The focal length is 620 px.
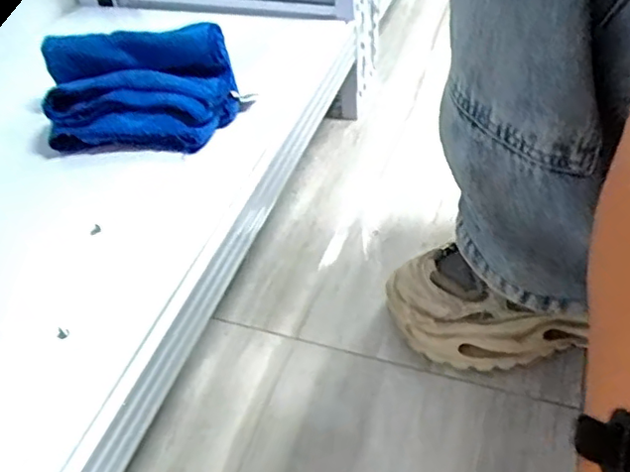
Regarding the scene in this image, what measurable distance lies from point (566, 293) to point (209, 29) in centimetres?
40.2

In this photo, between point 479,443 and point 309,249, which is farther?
point 309,249

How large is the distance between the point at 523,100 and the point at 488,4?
0.061 meters

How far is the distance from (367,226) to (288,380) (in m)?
0.204

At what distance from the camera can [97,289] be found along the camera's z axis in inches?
26.73

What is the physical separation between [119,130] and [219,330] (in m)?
0.212

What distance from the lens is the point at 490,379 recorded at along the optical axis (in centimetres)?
54.2

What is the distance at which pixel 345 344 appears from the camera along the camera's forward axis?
0.588 m

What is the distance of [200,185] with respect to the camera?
63.3cm

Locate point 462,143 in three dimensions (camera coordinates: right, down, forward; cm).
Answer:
(10.3, -6.4, 43.1)

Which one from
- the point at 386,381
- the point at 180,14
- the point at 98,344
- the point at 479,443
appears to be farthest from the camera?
the point at 180,14

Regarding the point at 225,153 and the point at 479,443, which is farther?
the point at 225,153

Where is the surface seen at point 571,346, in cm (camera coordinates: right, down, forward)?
(23.3, 10.0, 56.3)

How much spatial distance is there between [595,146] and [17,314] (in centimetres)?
59.2

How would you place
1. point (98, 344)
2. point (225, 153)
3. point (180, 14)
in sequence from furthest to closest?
point (180, 14) > point (98, 344) > point (225, 153)

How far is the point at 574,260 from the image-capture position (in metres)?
0.432

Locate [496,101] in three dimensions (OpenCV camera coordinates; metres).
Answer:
(0.116, -0.086, 0.396)

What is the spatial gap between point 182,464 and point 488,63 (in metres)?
0.387

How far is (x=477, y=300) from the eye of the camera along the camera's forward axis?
516 millimetres

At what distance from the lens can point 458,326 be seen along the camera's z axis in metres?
0.526

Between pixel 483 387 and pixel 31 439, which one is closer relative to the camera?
pixel 483 387

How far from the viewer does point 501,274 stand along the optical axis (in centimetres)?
46.8

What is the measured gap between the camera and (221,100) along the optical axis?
0.587 metres
